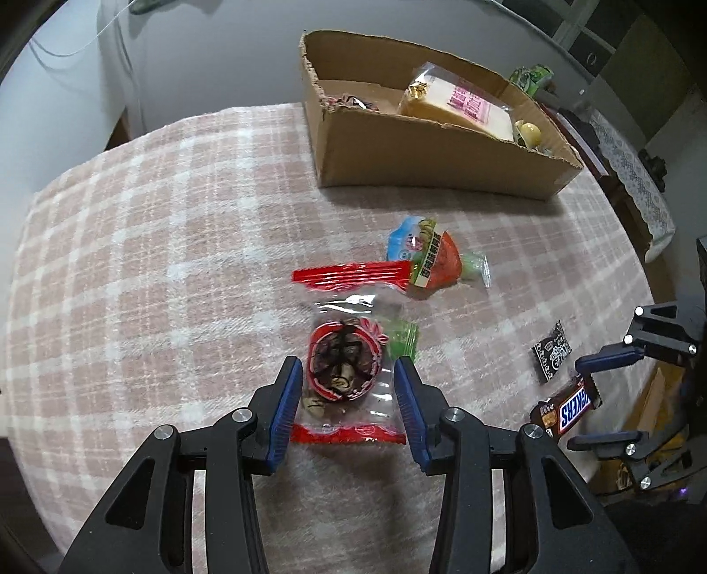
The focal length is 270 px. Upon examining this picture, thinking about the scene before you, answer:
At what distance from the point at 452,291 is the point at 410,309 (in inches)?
1.32

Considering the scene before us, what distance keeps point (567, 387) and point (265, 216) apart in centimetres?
24.5

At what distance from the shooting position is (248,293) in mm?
139

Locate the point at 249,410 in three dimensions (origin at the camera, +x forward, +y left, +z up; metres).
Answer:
(0.078, 0.032, -0.038)

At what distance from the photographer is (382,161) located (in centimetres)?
15.2

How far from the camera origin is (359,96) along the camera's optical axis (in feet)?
0.706

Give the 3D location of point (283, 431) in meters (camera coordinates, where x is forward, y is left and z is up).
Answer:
(0.079, 0.021, -0.045)

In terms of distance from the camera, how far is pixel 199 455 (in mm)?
60

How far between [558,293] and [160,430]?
0.892 ft

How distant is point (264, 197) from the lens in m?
0.161

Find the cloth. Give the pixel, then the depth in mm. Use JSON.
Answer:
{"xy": [154, 264], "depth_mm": 132}

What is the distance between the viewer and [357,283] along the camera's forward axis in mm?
121

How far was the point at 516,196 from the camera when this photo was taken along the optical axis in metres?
0.212

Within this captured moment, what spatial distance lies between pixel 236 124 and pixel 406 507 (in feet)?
0.960

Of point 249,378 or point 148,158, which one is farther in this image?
point 148,158

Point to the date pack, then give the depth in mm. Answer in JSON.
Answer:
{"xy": [344, 367], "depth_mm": 107}

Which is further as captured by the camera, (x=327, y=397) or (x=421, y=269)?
(x=421, y=269)

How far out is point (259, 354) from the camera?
129mm
